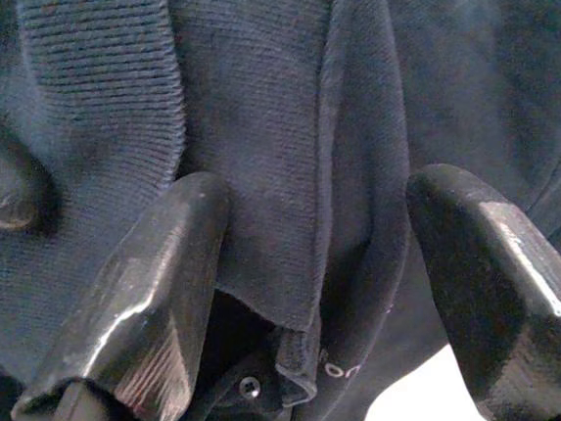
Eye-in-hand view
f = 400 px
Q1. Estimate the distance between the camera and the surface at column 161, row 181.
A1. 3.6 in

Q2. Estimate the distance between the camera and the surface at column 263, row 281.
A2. 4.2 in

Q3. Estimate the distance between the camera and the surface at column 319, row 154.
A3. 3.7 in

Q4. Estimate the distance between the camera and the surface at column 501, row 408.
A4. 2.5 in

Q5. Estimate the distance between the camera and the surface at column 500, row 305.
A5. 2.4 in

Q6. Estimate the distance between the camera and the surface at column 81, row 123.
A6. 3.5 in

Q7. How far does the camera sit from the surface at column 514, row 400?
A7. 2.4 in

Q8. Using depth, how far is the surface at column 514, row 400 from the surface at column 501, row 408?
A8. 0.1 in

